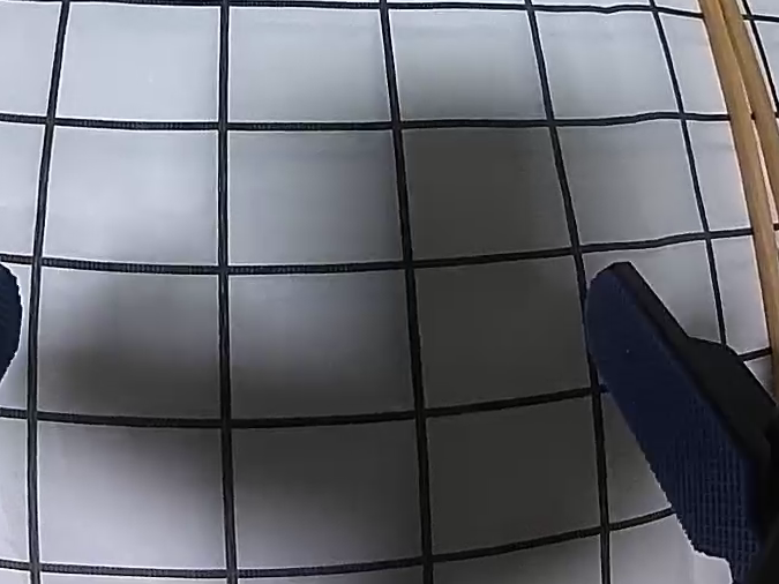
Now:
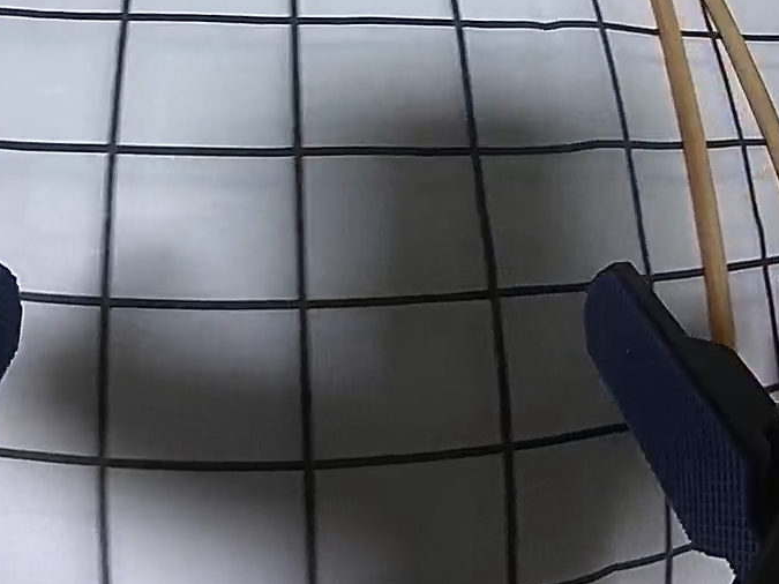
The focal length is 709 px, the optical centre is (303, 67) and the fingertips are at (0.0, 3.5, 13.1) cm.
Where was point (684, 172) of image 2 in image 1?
[732, 142]
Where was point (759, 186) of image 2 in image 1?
out of view
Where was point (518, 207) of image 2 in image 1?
[589, 172]
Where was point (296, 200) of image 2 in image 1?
[398, 169]
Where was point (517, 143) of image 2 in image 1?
[587, 116]
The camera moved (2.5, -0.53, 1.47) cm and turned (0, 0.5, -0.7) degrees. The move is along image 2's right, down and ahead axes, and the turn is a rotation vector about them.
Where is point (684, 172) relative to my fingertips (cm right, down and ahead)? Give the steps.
Same point in image 1: (732, 142)
Lens distortion: too large to triangulate
Depth by eye: about 18.5 cm
Right of the camera: about 11.2 cm
Down from the camera: about 3.1 cm
From the fingertips = (right, down, depth) - fingertips = (11.2, 3.1, 18.5) - (0.0, 3.5, 13.1) = (11.2, -0.4, 5.4) cm
Between the fingers? no
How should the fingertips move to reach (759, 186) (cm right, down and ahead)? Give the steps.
Same point in image 1: out of view, so can't triangulate
Depth by eye: about 18.7 cm
Right of the camera: about 14.3 cm
Down from the camera: about 3.7 cm
From the fingertips = (right, down, depth) - fingertips = (14.3, 3.7, 18.7) - (0.0, 3.5, 13.1) = (14.3, 0.2, 5.6) cm
Between the fingers? no
